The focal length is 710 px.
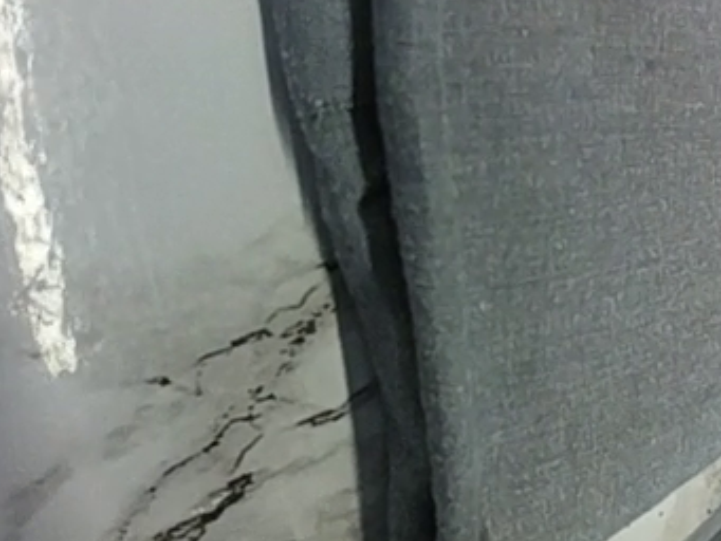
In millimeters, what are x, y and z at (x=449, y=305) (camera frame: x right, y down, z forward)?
(12, 5, 96)

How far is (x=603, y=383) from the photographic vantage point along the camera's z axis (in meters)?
0.120

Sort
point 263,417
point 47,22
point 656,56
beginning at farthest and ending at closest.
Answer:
point 656,56 > point 263,417 > point 47,22

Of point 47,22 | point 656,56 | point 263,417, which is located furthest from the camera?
point 656,56

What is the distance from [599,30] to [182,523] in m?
0.099

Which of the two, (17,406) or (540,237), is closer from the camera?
(17,406)

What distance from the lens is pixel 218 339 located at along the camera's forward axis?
0.087m

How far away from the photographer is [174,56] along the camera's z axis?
0.078 meters

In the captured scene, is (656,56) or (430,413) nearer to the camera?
(430,413)

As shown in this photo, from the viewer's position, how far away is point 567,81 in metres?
0.107

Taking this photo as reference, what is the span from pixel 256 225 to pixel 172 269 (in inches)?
0.48

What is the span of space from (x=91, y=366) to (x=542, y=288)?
0.067m

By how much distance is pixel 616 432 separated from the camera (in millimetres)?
124

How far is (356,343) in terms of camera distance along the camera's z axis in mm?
99

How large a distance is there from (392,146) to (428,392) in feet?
0.109

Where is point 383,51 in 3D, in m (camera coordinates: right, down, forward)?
(0.003, -0.027, 0.086)

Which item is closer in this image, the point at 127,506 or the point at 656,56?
the point at 127,506

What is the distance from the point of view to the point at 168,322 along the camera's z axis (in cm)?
8.3

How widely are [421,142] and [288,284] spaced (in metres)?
0.025

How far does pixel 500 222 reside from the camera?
4.02 inches

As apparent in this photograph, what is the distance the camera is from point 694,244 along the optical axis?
0.428 ft

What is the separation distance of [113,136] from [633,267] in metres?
0.089

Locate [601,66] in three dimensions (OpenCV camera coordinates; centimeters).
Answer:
(4.0, -3.4, 11.1)
